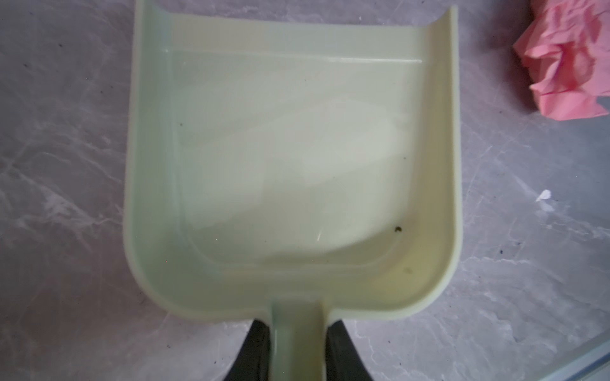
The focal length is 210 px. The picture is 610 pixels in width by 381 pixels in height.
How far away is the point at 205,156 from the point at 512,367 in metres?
0.261

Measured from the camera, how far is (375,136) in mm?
104

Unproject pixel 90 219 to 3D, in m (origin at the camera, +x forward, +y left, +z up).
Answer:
(0.119, 0.115, -0.017)

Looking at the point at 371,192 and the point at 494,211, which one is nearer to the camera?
the point at 371,192

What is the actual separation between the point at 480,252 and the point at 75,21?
28.3cm

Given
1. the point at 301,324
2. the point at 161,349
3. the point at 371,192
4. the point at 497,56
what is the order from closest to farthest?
the point at 301,324, the point at 371,192, the point at 161,349, the point at 497,56

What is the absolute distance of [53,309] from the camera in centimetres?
11.8

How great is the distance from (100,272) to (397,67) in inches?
7.60

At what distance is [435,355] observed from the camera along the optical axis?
0.501 ft

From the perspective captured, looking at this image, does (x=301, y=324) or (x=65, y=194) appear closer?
(x=301, y=324)

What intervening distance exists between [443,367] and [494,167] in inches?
5.48

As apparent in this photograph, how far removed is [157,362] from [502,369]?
24.3 centimetres

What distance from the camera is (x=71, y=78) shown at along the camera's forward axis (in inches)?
4.49

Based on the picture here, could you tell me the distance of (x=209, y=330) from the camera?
0.130 metres

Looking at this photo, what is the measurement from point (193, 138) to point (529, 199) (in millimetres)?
231

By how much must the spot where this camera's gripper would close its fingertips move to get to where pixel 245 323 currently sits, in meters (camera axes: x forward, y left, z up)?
(0.038, 0.032, -0.028)

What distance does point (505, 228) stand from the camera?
156 millimetres

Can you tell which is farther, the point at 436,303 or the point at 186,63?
the point at 436,303

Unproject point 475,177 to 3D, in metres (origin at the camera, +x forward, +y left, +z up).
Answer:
(0.150, -0.125, 0.006)

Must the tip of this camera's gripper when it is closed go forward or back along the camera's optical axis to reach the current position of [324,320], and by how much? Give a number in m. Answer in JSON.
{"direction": "back", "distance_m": 0.018}

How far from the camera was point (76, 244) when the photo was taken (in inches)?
4.65

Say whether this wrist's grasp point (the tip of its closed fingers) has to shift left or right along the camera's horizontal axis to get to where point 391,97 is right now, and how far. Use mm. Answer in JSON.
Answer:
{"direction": "right", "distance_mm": 48}

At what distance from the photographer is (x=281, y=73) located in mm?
106

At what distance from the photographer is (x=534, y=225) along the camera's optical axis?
15.9cm

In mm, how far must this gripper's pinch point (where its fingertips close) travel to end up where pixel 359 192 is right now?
58

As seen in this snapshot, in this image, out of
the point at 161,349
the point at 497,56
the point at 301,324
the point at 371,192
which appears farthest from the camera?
the point at 497,56

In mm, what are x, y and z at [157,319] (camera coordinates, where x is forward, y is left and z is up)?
(126, 82, -73)
